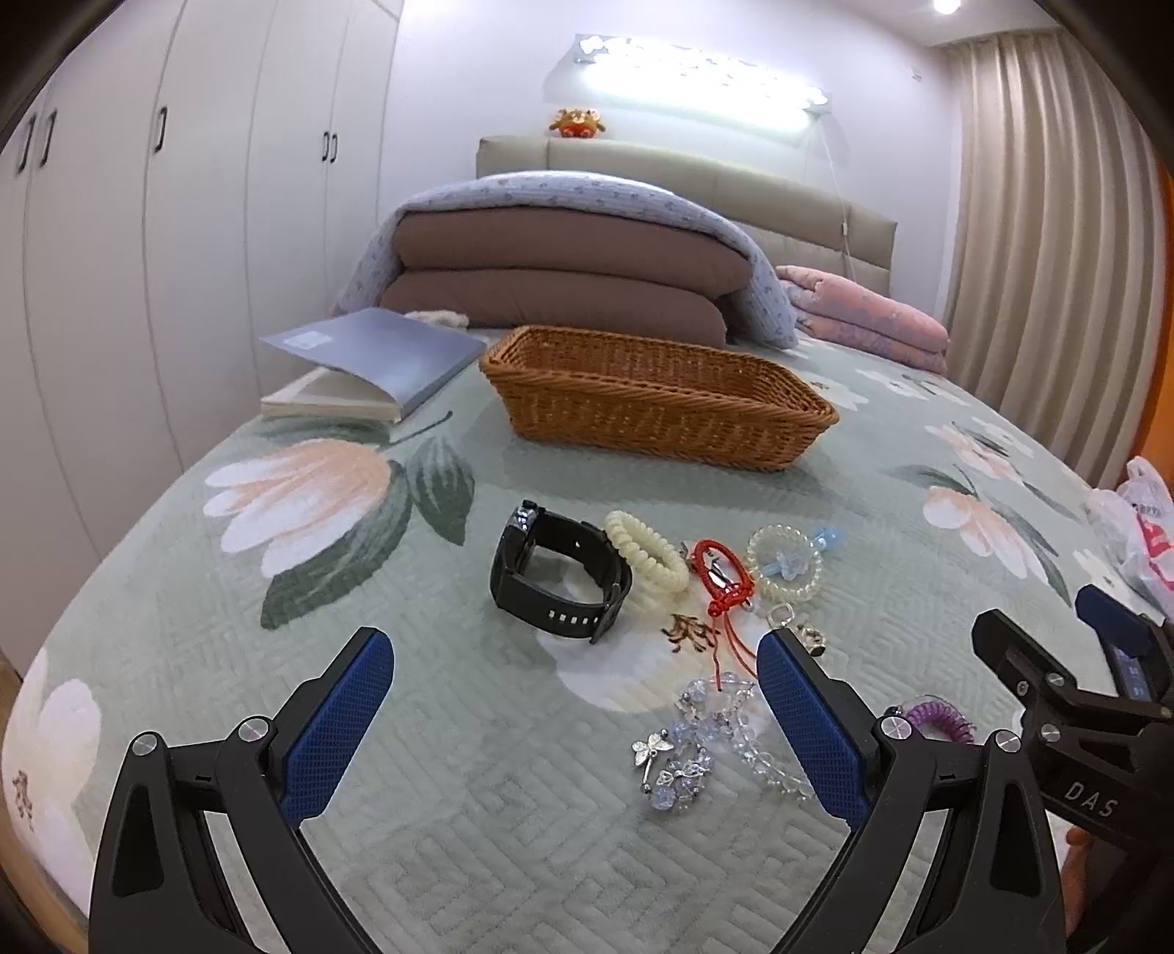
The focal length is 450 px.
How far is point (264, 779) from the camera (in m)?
0.049
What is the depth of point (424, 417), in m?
0.387
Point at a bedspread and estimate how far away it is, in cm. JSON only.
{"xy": [486, 820], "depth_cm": 12.4}
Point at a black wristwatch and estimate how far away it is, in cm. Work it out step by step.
Position in the image: (532, 528)
Endpoints: (497, 550), (624, 599)
Size in pixels = sqrt((624 - 497)^2 + (599 - 550)^2) = 136 px
Actual size ≈ 5.9 cm
Depth = focal length * actual size / size in pixels = 450 * 5.9 / 136 = 19.5 cm
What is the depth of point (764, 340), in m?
0.828
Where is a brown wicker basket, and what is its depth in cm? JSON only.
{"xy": [569, 385], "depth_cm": 30.0}
